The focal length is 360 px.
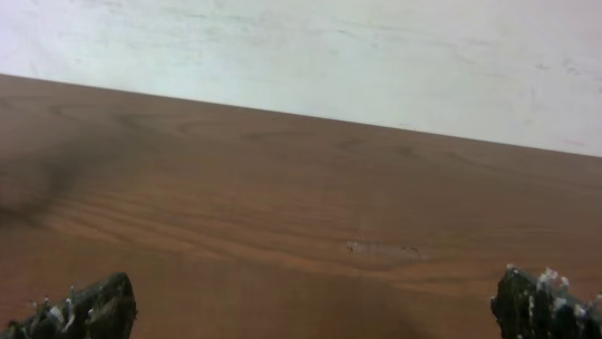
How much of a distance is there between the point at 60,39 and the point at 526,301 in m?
0.735

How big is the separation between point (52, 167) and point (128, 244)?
0.174 meters

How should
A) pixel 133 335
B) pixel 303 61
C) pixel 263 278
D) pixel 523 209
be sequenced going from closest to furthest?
pixel 133 335 → pixel 263 278 → pixel 523 209 → pixel 303 61

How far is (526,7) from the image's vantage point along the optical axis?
0.497m

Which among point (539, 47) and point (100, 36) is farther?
point (100, 36)

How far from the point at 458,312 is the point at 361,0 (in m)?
0.429

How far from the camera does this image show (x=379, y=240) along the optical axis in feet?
1.190

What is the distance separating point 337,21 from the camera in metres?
0.538

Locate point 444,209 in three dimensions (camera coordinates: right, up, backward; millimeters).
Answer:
(168, -46, -419)

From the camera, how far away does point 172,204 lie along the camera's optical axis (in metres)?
0.384

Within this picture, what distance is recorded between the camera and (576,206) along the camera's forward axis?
0.450 meters

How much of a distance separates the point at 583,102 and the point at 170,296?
2.083 feet

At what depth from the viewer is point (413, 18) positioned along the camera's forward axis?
0.524 m

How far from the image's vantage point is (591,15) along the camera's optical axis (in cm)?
49.2

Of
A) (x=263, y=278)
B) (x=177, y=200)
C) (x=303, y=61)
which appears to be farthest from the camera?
(x=303, y=61)

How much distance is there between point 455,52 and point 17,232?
58.0 cm

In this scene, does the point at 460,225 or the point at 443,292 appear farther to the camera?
the point at 460,225

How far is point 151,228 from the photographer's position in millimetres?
351

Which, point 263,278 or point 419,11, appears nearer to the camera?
point 263,278

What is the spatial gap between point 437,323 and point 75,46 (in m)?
0.672

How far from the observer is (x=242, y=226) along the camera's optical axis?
0.364 metres

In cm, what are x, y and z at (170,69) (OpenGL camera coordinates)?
(-21.8, 16.6, -60.8)

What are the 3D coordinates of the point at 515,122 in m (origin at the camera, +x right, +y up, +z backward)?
(0.347, 0.077, -0.577)
